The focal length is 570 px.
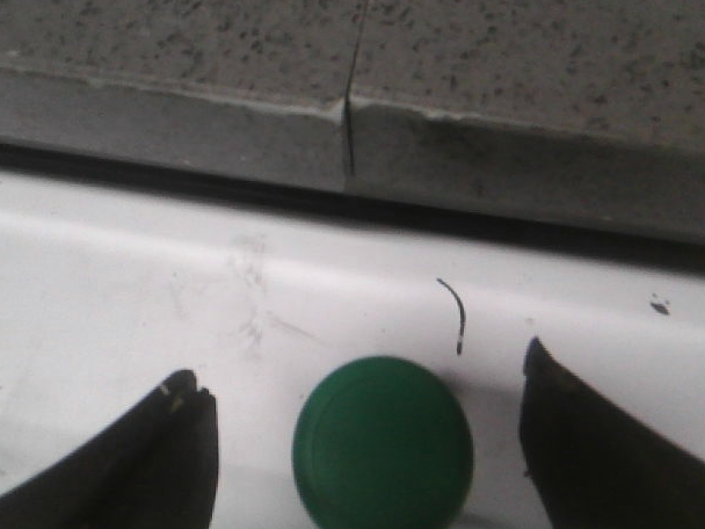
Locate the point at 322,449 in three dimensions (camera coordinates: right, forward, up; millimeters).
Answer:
(-6, 121, -39)

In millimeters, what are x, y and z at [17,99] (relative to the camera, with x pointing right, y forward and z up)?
(-83, 142, 41)

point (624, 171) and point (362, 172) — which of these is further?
point (362, 172)

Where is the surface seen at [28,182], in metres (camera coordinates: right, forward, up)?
(-0.126, 0.224, 0.032)

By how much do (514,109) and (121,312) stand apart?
0.506 feet

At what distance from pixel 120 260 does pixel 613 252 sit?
0.598ft

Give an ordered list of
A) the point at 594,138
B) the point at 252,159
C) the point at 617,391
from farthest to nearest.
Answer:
1. the point at 617,391
2. the point at 252,159
3. the point at 594,138

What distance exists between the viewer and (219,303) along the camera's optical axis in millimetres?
208

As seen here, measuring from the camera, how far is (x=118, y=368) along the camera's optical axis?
20.2 cm

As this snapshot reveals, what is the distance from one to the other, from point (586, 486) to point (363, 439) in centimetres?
4.7

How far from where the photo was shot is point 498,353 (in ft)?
0.658

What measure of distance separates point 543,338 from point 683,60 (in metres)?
0.104

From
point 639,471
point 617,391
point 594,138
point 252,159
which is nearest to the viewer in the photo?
point 639,471

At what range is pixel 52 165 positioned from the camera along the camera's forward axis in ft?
0.741

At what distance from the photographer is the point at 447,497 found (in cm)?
11.8

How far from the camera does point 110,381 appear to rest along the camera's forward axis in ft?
0.657

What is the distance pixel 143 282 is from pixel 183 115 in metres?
0.095

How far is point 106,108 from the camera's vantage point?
0.138 meters

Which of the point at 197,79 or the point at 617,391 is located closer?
the point at 197,79

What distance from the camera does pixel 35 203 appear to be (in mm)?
221

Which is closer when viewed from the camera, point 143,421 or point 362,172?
point 143,421

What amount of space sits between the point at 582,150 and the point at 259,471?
0.138m

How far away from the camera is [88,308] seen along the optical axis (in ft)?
0.684
